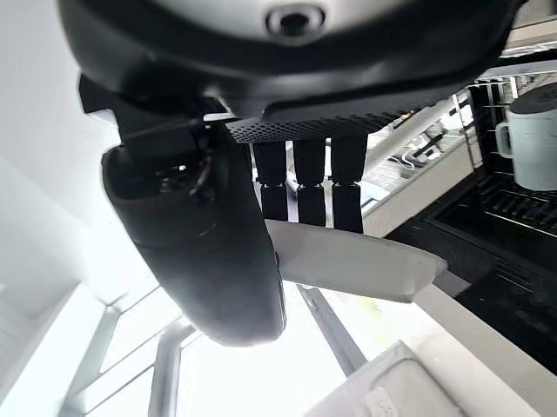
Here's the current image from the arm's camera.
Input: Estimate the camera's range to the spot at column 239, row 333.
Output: 83 millimetres
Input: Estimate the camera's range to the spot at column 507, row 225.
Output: 421 millimetres
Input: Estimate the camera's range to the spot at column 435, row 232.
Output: 490 millimetres
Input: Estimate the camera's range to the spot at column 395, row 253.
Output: 109 millimetres
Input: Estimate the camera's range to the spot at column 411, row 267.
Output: 111 millimetres
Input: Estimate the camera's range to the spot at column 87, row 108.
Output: 49 millimetres
